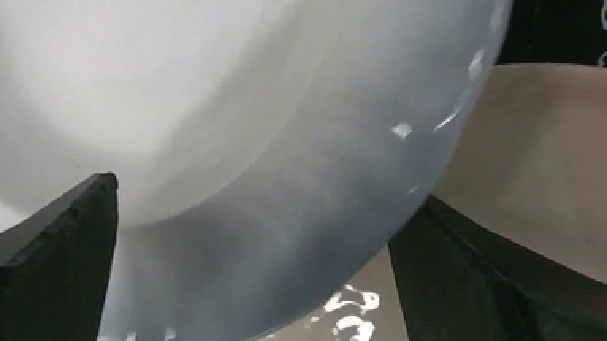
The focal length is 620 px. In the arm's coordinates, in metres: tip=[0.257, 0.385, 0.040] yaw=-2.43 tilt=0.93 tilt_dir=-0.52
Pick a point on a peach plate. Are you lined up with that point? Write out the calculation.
Peach plate: at (563, 172)
Going straight down, the gripper lands at: (246, 193)
Offset right in the picture ≈ 0.070 m
Offset up in the picture ≈ 0.006 m
Picture right, in the arm's axes = (cos(yaw), sin(yaw)) = (cos(-2.43), sin(-2.43)) = (-0.757, -0.653)
Picture up, in the arm's axes = (-sin(yaw), cos(yaw)) = (0.653, -0.757)
Move = offset right × picture right + offset up × picture up = 0.070 × (-0.757, -0.653) + 0.006 × (0.653, -0.757) = (-0.049, -0.050) m
Goal = tip + move = (0.257, 0.385) + (-0.049, -0.050) = (0.208, 0.335) m
Length of the move = √((-0.049)² + (-0.050)²) = 0.070 m
Lined up (within 0.02 m)? 0.070 ≥ 0.02, so no
